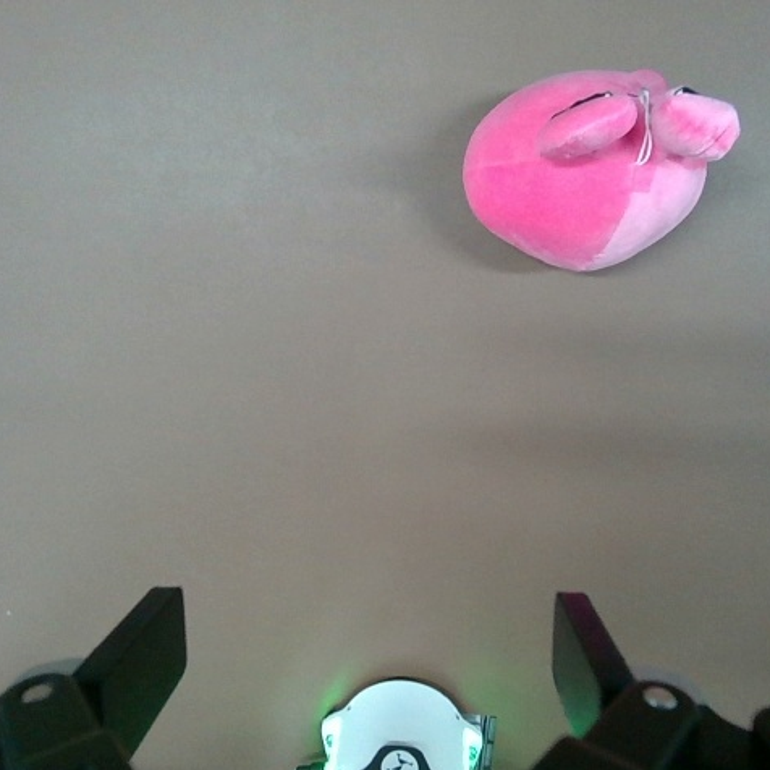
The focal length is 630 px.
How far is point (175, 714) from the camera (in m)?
0.730
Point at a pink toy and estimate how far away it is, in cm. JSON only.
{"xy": [586, 165], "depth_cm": 42.4}
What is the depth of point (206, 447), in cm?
64.2
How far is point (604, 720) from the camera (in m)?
0.105
